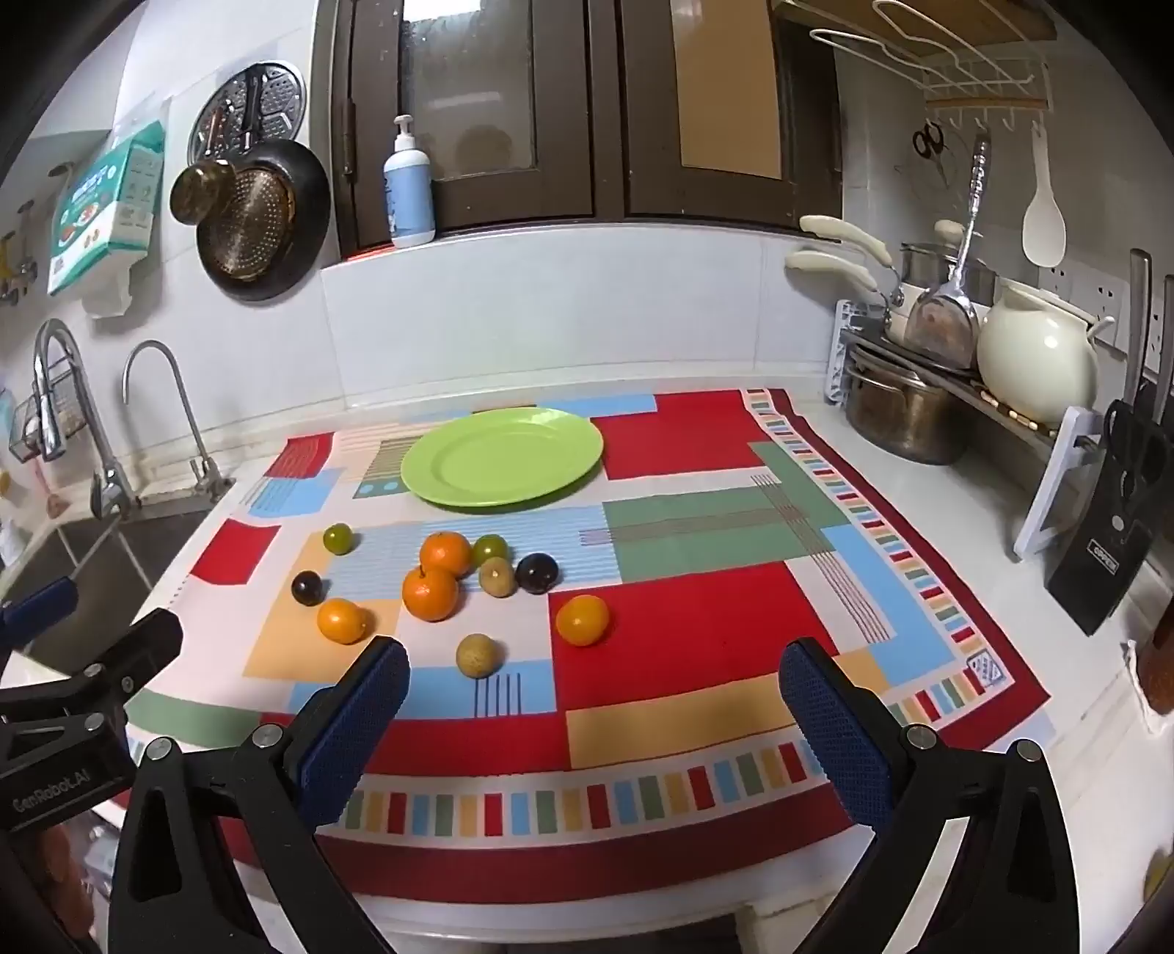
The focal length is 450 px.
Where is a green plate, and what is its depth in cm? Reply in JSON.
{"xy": [511, 455], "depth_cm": 48.8}
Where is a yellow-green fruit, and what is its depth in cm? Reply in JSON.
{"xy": [478, 657], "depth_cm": 24.9}
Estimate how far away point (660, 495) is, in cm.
41.8
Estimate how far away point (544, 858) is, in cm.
16.4
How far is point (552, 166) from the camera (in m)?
0.471
